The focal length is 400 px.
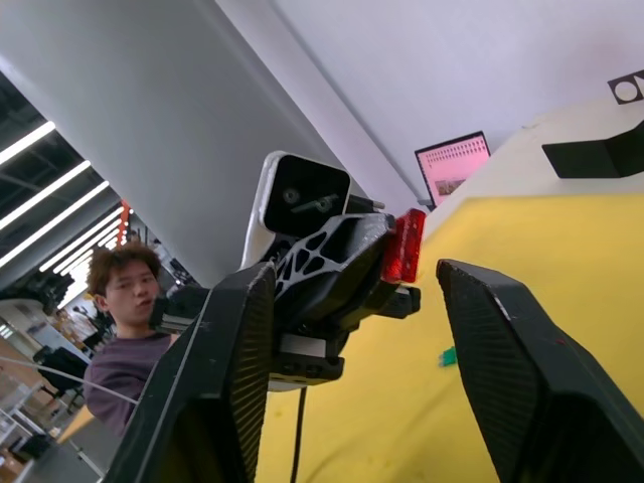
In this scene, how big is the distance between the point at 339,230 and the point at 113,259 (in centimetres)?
100.6

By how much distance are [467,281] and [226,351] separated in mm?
53

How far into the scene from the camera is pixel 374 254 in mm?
112

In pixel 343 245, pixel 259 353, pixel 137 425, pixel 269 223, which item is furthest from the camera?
pixel 269 223

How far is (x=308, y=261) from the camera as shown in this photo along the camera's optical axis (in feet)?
0.435

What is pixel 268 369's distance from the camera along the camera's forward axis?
87 millimetres

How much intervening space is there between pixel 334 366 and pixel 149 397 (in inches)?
3.94

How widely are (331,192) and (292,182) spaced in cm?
1.9

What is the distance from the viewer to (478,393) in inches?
3.15

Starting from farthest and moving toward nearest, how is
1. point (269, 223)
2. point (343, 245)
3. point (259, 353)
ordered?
point (269, 223) > point (343, 245) > point (259, 353)

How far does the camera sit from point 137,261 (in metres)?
1.005

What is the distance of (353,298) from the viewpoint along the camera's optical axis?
12.7 centimetres

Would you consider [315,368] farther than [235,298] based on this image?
Yes

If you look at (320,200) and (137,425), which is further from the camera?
(320,200)

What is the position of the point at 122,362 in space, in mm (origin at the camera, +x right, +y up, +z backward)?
(-489, -300, -955)

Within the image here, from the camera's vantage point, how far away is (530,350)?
0.204ft

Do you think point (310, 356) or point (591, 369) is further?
point (310, 356)

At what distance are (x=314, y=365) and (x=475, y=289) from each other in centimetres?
8.3

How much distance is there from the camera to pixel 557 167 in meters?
0.586

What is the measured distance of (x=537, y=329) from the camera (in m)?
0.066

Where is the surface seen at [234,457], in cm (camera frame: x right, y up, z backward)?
(-1.4, -3.5, -6.2)

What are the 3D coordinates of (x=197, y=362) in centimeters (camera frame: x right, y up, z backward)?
(-1.9, -1.9, -6.1)

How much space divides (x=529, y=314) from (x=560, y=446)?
0.068 feet
